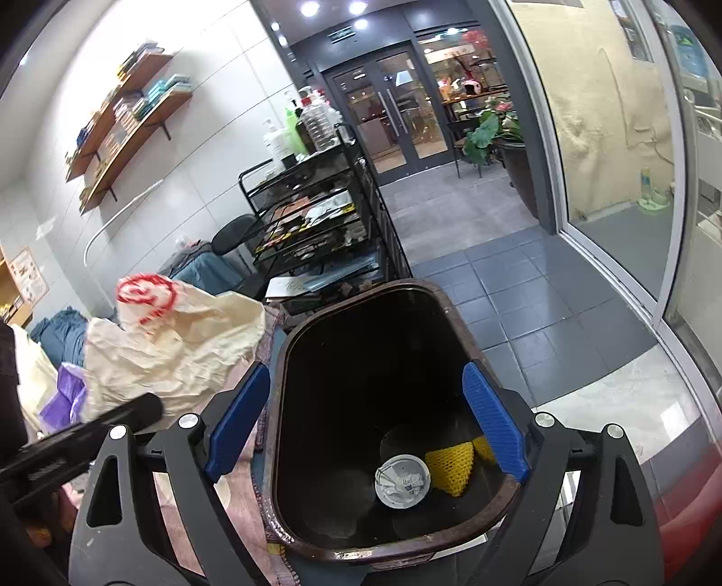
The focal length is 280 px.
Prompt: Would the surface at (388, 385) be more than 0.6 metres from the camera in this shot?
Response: No.

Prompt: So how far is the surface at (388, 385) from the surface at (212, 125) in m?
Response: Just about 1.397 metres.

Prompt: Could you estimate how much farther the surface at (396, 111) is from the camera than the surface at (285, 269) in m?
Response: by 2.794 metres

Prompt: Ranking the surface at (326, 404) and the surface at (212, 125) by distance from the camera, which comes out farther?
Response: The more distant is the surface at (212, 125).

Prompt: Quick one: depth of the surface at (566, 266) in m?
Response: 1.088 metres from the camera.

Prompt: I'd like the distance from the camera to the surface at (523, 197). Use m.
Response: Roughly 1.688 metres.

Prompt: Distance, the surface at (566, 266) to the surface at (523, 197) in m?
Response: Best guess: 0.833 metres.

